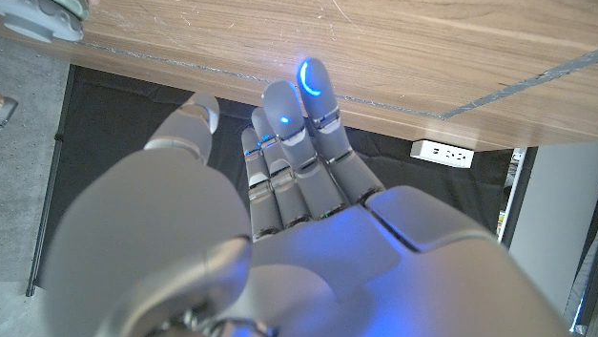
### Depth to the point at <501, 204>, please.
62.3 centimetres.

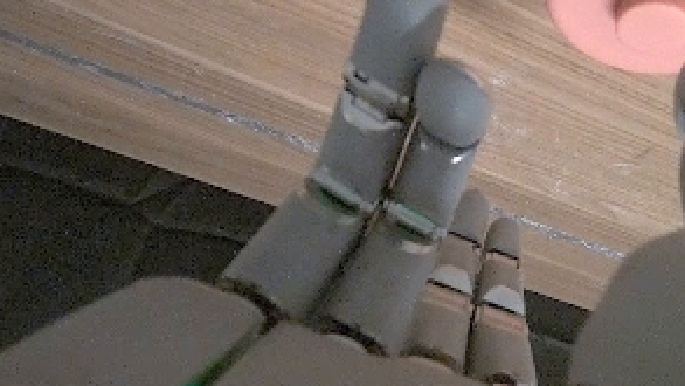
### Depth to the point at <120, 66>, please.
45.6 centimetres.

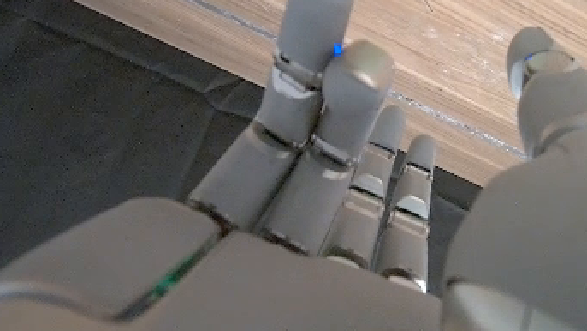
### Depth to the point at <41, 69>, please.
70.9 centimetres.

